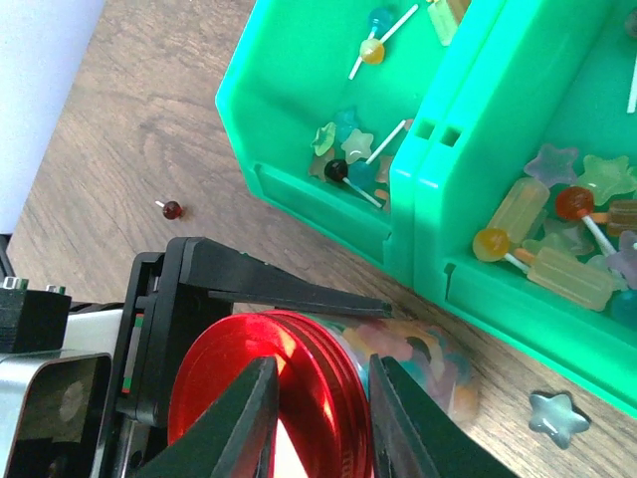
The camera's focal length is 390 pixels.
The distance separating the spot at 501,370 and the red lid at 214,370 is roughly 5in.
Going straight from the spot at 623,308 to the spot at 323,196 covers 5in.
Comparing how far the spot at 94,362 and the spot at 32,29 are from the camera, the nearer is the spot at 94,362.
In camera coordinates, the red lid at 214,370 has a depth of 4in.
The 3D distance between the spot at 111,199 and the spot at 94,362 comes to 13in.
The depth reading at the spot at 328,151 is 9in.
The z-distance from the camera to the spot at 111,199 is 16in.
